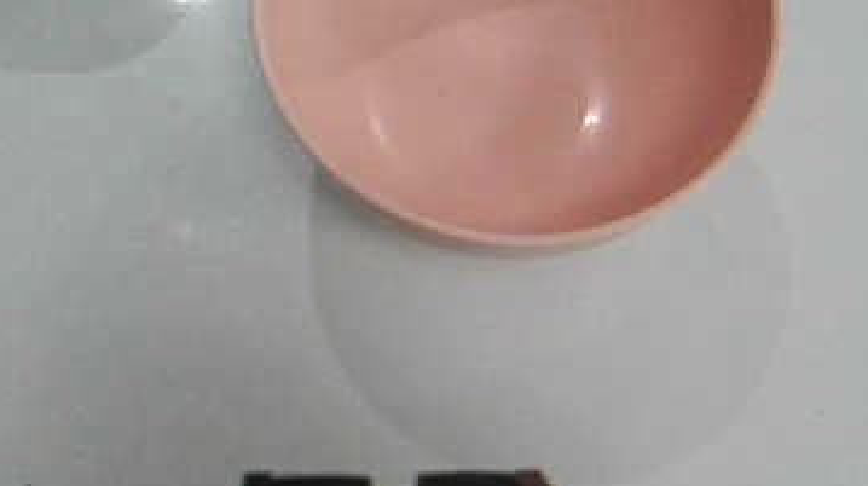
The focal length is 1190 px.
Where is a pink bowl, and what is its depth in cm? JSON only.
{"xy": [516, 6], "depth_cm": 35.9}
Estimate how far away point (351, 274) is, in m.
0.34
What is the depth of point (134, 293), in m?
0.34
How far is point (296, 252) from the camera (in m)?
0.34
